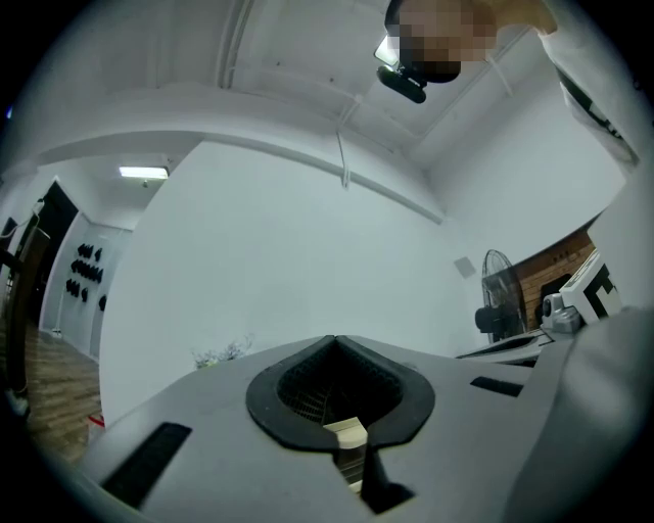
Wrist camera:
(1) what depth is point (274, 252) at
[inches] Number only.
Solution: 23.5
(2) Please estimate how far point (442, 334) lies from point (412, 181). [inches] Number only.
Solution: 60.1
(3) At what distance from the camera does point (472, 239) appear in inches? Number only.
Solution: 47.3
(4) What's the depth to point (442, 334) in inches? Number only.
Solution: 31.8
